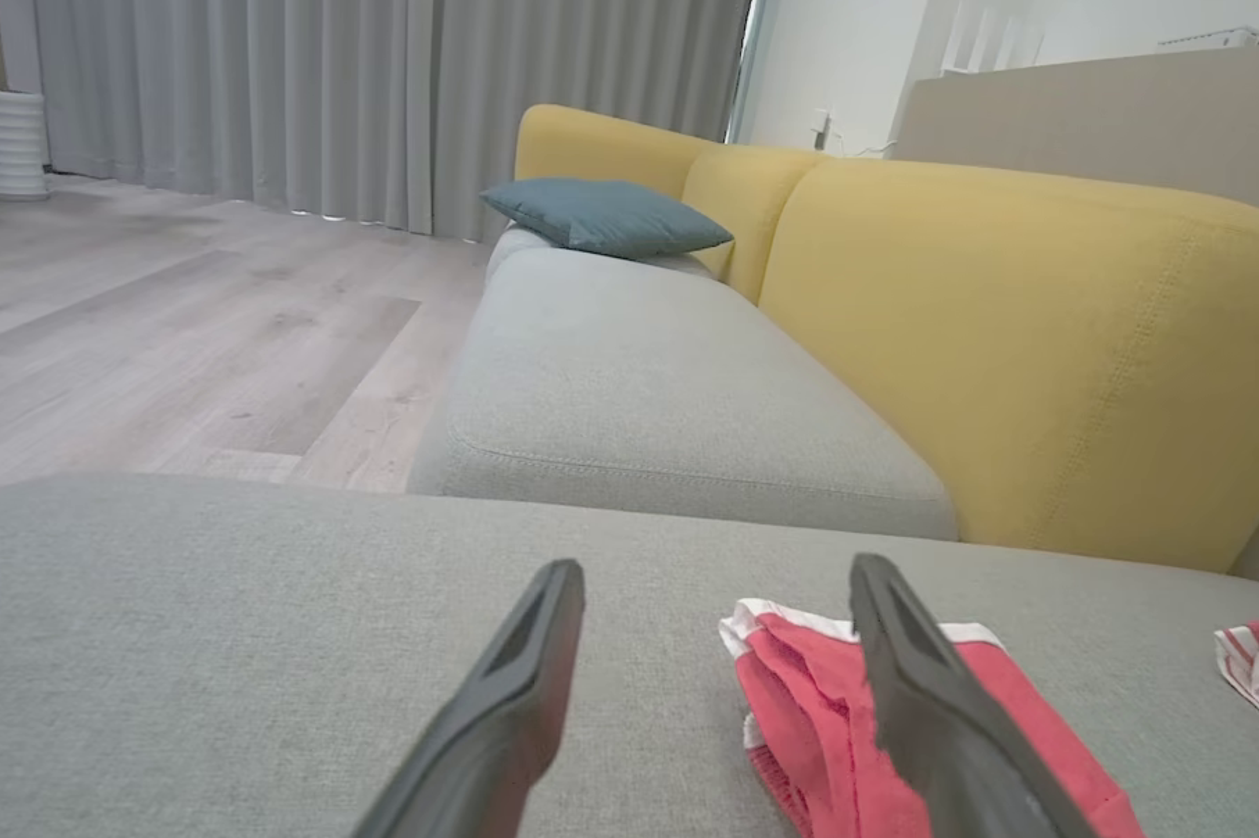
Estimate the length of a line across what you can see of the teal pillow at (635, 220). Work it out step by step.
Real span ≈ 65.7 cm
Opposite edges: (480, 196), (730, 236)
Span in the image = √((730 − 480)² + (236 − 196)²) = 253 px
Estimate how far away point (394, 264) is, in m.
2.625
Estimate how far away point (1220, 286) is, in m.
0.597
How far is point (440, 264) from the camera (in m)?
2.804
